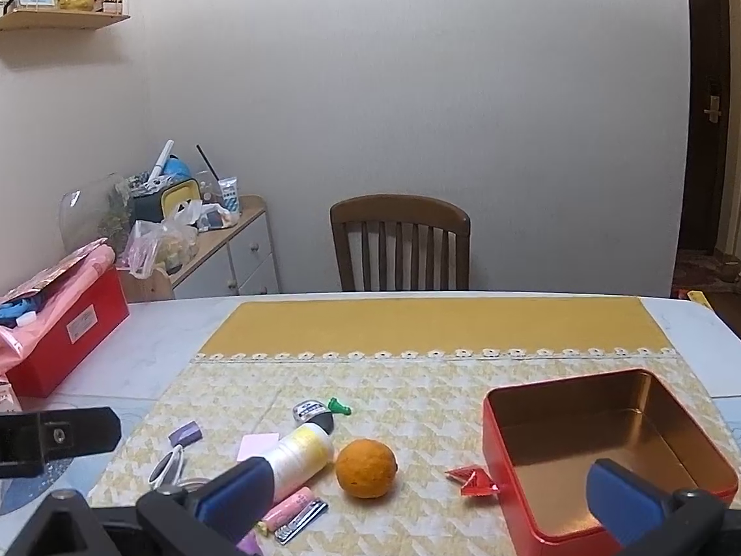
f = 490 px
- How far should the orange ball at pixel 364,467 move left/right, up/down and forward/back, in the camera's frame, to reach where the red tin box at pixel 545,432 is? (in cm) Positive means right and up and forward. Format: JSON
- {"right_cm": 17.2, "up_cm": 1.6, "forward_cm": 7.6}
- Can you tell me if the orange ball is narrow enough for a gripper that opens to 7 centimeters? Format: JSON
- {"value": true}
